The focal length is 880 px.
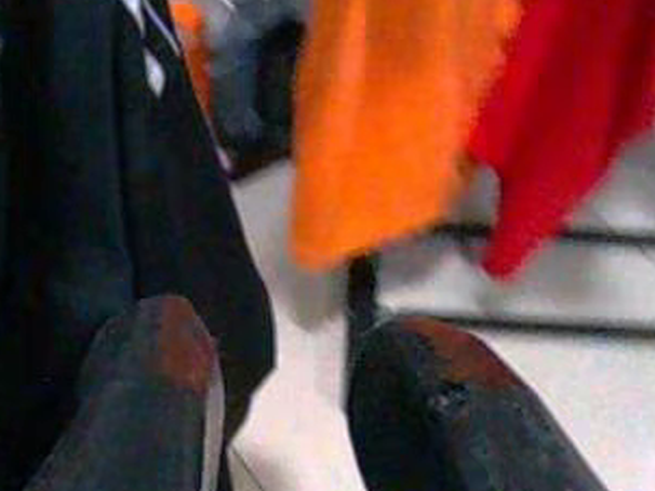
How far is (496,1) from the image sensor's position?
28.80 inches

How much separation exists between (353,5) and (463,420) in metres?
0.590

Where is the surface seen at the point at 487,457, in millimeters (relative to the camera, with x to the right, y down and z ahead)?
(12, 17, 69)

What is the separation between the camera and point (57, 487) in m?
0.064

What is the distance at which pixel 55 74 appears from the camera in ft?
0.970

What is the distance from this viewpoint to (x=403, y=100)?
733 mm

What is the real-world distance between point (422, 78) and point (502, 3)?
86 mm

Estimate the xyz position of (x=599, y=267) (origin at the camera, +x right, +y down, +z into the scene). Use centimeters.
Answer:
(29.0, 2.5, 98.4)

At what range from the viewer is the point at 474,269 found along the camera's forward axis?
0.970 meters

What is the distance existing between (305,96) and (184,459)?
631 mm

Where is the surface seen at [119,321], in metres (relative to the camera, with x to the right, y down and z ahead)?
(-0.022, 0.008, 0.092)

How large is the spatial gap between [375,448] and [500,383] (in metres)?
0.017

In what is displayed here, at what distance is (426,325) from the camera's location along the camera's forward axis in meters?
0.093

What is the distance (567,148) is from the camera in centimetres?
76.7

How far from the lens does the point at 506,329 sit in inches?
36.11

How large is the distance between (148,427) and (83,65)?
25.6cm

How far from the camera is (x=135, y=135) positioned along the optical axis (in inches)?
12.40

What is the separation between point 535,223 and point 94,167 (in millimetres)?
609
